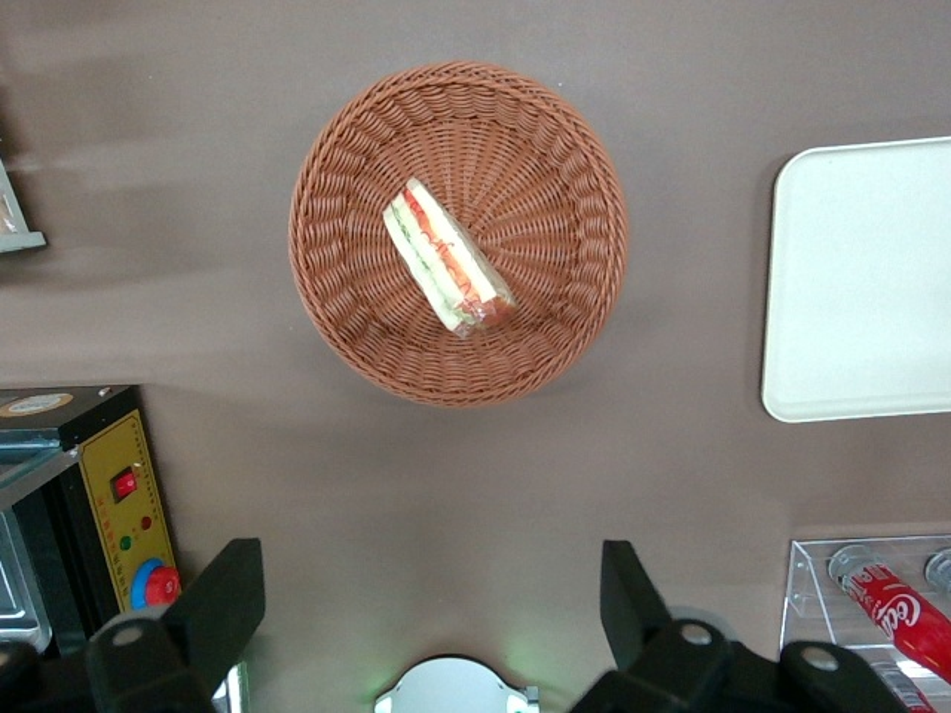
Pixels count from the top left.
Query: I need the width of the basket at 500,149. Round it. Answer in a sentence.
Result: The breadth of the basket at 500,149 is about 29cm.
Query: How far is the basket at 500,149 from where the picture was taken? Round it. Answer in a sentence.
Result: Seen from the camera, the basket at 500,149 lies at a depth of 51cm.
